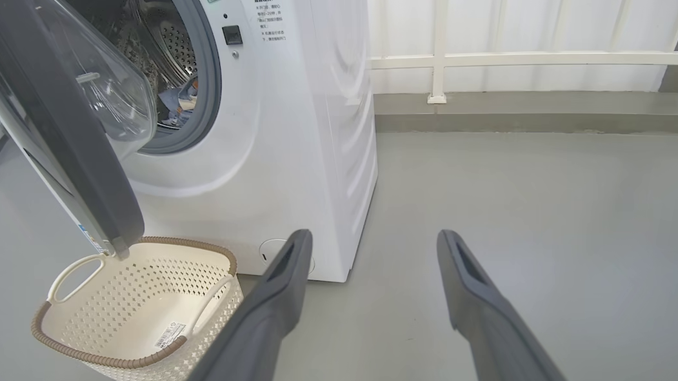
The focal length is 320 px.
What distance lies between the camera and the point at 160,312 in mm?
623

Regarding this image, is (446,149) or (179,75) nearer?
(179,75)

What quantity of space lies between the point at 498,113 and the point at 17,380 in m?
1.303

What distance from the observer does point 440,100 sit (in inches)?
44.24

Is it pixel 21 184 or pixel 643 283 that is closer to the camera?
pixel 643 283

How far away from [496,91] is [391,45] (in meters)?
0.436

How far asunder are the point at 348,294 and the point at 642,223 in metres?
0.627

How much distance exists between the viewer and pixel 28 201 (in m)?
1.095

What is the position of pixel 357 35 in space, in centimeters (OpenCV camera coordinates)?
(3.3, -26.9, 54.9)

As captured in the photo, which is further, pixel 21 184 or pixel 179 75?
pixel 21 184

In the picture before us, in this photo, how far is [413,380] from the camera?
1.441ft

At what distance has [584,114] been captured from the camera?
94.6cm

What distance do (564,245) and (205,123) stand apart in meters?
0.677

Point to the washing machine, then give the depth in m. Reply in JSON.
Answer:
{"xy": [313, 118], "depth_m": 0.404}

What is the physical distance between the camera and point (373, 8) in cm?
101.2

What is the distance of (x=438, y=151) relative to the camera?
3.252 feet

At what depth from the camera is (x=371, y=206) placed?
31.19 inches

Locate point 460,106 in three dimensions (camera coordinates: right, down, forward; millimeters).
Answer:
(435, -300, 1102)
